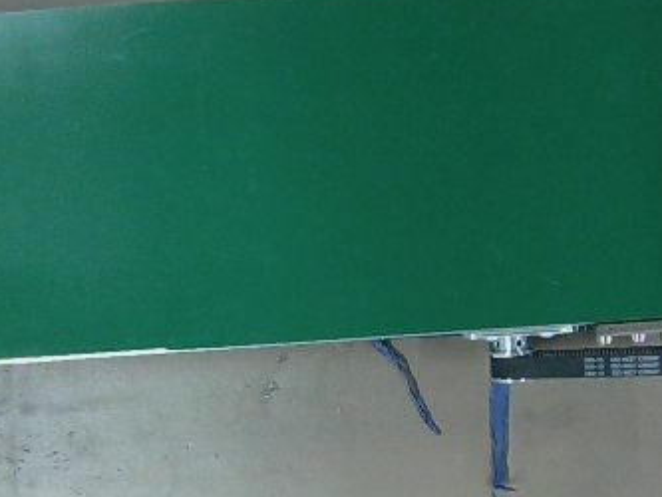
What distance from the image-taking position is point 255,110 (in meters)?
0.405

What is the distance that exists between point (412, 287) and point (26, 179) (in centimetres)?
17.4

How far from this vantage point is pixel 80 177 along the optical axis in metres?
0.411

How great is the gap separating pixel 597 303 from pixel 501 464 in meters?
0.119

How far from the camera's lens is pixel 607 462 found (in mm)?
464

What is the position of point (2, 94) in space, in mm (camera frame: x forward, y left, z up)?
(414, 141, 66)

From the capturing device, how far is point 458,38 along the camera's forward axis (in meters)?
0.398

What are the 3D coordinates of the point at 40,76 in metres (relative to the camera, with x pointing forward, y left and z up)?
(0.412, 0.125, 0.074)

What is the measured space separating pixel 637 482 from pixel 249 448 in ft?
0.661

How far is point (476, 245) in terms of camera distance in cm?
39.7

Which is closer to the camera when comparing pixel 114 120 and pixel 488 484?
pixel 114 120

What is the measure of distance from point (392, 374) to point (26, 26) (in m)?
0.235

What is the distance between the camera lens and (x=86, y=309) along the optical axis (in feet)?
1.341

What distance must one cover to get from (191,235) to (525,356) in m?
0.159

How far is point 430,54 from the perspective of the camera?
0.399 metres

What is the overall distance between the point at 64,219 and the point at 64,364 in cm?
10.4

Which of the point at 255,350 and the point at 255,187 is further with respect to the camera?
the point at 255,350

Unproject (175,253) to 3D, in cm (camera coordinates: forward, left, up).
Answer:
(40.7, 6.7, -0.2)

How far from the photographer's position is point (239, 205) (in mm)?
405

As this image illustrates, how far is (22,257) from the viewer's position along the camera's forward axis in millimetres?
412

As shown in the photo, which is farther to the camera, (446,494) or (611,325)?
(446,494)
